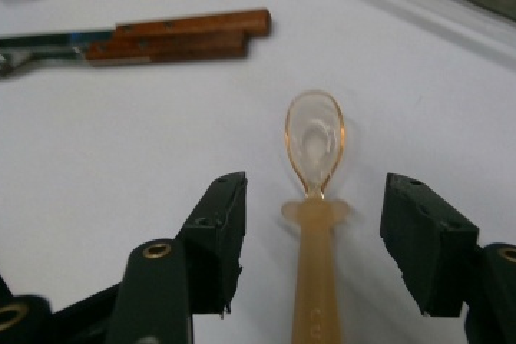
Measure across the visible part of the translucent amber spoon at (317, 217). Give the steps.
Actual span ≈ 2.3 cm
Edges: (287, 217), (343, 217)
Span in the image = 343 - 287 = 56 px
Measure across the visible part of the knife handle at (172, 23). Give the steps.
Actual span ≈ 9.5 cm
Edges: (117, 25), (269, 22)
Span in the image = sqrt((269 - 117)^2 + (25 - 22)^2) = 152 px
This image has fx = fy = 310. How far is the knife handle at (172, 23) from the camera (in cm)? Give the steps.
Distance = focal length * actual span / span in the image = 310 * 9.5 / 152 = 19.4 cm
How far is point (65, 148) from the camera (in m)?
0.16
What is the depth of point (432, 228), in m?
0.07
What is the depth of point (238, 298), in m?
0.12
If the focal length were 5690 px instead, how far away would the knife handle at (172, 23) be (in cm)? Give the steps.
Distance = focal length * actual span / span in the image = 5690 * 9.5 / 152 = 355.6 cm
